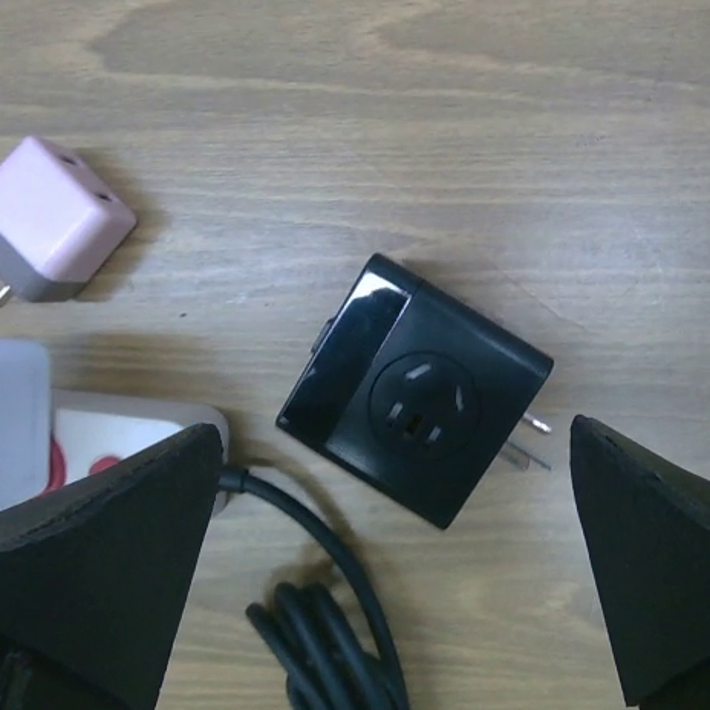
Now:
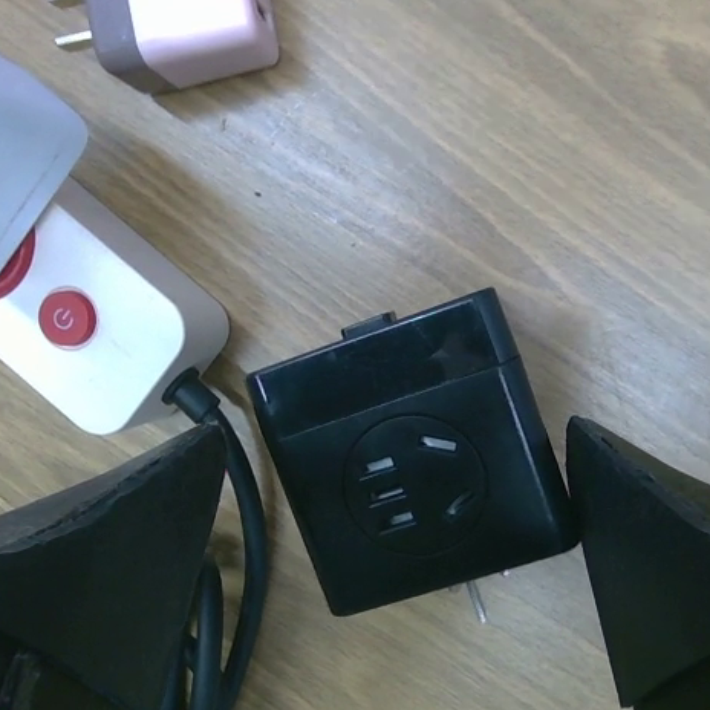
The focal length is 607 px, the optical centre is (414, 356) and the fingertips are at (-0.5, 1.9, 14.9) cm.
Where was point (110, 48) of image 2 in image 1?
[24, 286]
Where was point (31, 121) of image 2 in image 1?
[6, 362]
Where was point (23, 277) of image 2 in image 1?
[66, 468]
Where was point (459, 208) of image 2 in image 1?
[319, 232]
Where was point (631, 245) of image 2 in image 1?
[447, 175]
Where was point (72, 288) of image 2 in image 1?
[101, 456]
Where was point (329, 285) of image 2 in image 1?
[270, 342]
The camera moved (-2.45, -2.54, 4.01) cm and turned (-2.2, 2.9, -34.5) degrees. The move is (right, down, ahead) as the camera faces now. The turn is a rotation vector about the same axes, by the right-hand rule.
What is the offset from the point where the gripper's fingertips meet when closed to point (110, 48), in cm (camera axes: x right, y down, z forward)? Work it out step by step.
Same point in image 1: (24, 286)
Lens distortion: small
Without the rotation = (24, 286) rotated by (2.2, -2.9, 34.5) degrees = (97, 33)
Disparity in y = 33 − 48 = -15 px
Pixels from centre = 33 − 356 = -323 px
Depth = (focal length × move down − pixels from centre × move ahead) ÷ disparity = (607 × (-2.54) − (-323) × 4.01) ÷ (-15) = (-1541.78 − (-1295.23)) ÷ (-15) = -246.55 ÷ (-15) = 16.4 cm
Right of the camera ≈ -8.3 cm
Down from the camera ≈ -8.5 cm
From the fingertips = (right, down, depth) − fingertips = (-8.3, -8.5, 16.4) − (-0.5, 1.9, 14.9) = (-7.8, -10.4, 1.5) cm
Between the fingers? no
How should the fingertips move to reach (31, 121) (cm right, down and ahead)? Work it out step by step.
Same point in image 1: (6, 362)
Lens distortion: small
Without the rotation = (6, 362) rotated by (2.2, -2.9, 34.5) degrees = (37, 88)
Disparity in y = 88 − 121 = -33 px
Pixels from centre = 88 − 356 = -268 px
Depth = (focal length × move down − pixels from centre × move ahead) ÷ disparity = (607 × (-2.54) − (-268) × 4.01) ÷ (-33) = (-1541.78 − (-1074.68)) ÷ (-33) = -467.1 ÷ (-33) = 14.2 cm
Right of the camera ≈ -9.1 cm
Down from the camera ≈ -5.6 cm
From the fingertips = (right, down, depth) − fingertips = (-9.1, -5.6, 14.2) − (-0.5, 1.9, 14.9) = (-8.6, -7.5, -0.7) cm
Between the fingers? no
